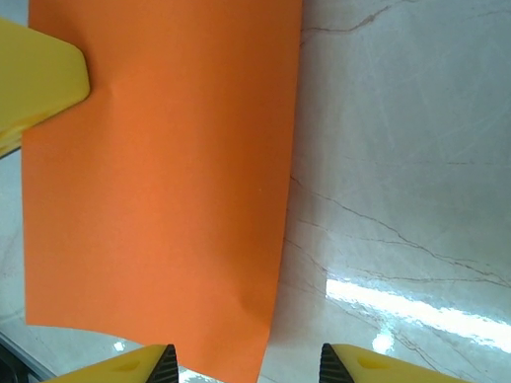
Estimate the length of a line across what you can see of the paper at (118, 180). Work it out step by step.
Real span ≈ 9.1 cm
Edge pixels: (23, 177), (288, 187)
Span in the image = √((288 − 23)² + (187 − 177)²) = 265 px
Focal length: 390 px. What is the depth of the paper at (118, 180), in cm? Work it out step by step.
Distance = focal length × real span / span in the image = 390 × 9.1 / 265 = 13.4 cm
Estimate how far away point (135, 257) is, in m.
0.140
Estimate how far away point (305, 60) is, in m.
0.133
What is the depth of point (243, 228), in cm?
13.4
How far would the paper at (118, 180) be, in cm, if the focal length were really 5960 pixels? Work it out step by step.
Distance = focal length × real span / span in the image = 5960 × 9.1 / 265 = 204.7 cm
